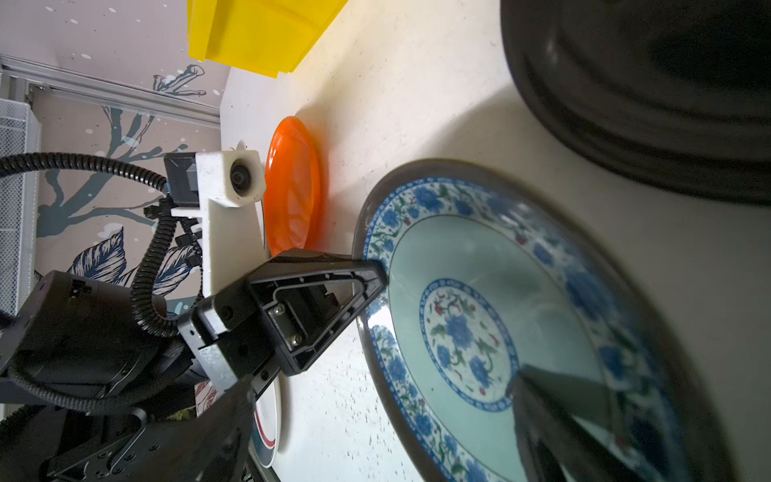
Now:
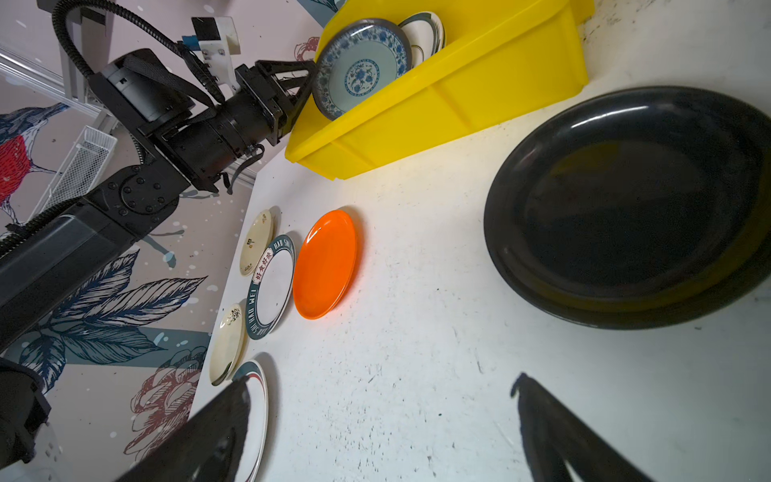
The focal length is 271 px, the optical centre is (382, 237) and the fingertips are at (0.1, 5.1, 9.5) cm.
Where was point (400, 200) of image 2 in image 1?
[360, 67]
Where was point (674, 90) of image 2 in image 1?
out of view
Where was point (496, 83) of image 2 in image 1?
out of view
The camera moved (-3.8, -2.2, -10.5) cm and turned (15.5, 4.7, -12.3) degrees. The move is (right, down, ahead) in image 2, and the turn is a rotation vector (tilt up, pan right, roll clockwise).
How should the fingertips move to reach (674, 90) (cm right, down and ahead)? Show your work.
Same point in image 1: out of view, so can't triangulate
Depth by eye ≈ 16.4 cm
Right of the camera ≈ 17.7 cm
Down from the camera ≈ -8.4 cm
Offset = (right, down, depth) - fingertips = (17.7, -8.4, 16.4) - (0.1, 5.1, 9.5) = (17.6, -13.5, 6.9) cm
If I closed now, would that point be between the fingertips? no
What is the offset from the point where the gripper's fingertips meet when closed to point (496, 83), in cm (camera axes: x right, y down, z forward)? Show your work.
Same point in image 1: out of view, so can't triangulate
Depth by eye ≈ 22.2 cm
Right of the camera ≈ 9.3 cm
Down from the camera ≈ -11.8 cm
Offset = (right, down, depth) - fingertips = (9.3, -11.8, 22.2) - (0.1, 5.1, 9.5) = (9.2, -16.9, 12.7) cm
If I closed now, would that point be between the fingertips? no
